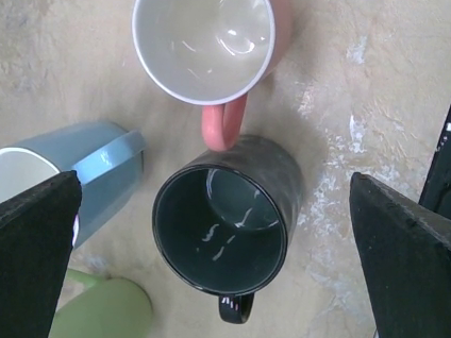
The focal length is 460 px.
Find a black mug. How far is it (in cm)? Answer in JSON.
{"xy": [227, 204], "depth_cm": 37.0}
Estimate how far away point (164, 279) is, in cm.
41.1
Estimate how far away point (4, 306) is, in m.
0.098
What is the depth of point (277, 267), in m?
0.277
